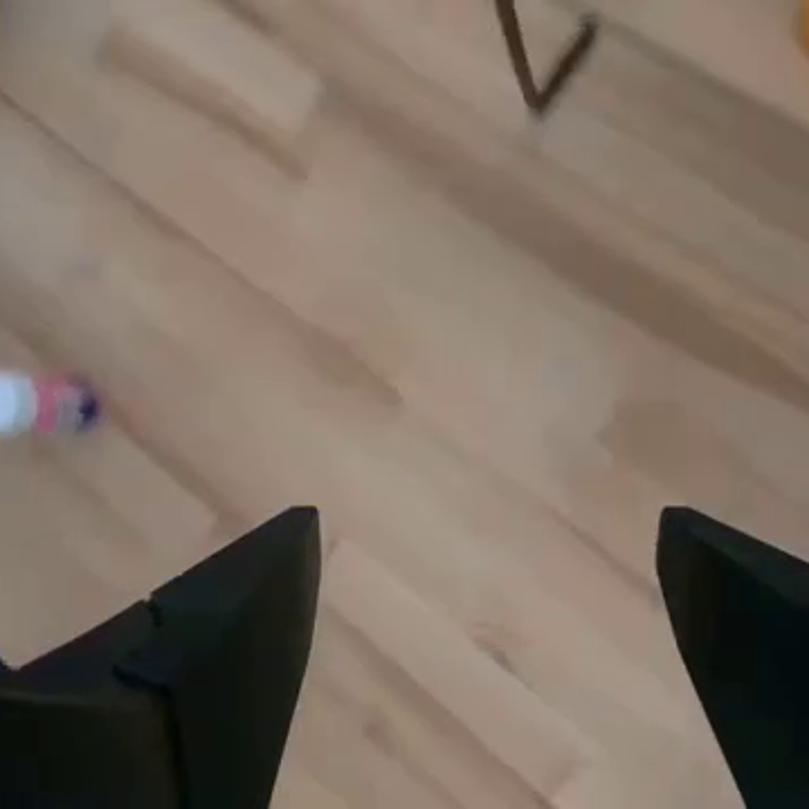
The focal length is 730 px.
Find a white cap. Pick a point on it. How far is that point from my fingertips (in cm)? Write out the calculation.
Where the fingertips would meet: pixel (498, 535), depth ≈ 10.9 cm
White cap: pixel (1, 401), depth ≈ 43.8 cm
Ahead = object depth − fingertip depth = 43.8 − 10.9 = 32.9 cm
Right of the fingertips ≈ -26.9 cm
Down from the fingertips ≈ -2.5 cm
Distance = √(ahead² + right² + down²) = √(32.9² + (-26.9)² + (-2.5)²) = 42.6 cm
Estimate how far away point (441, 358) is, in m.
0.443
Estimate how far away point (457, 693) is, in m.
0.435
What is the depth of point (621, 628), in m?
0.411
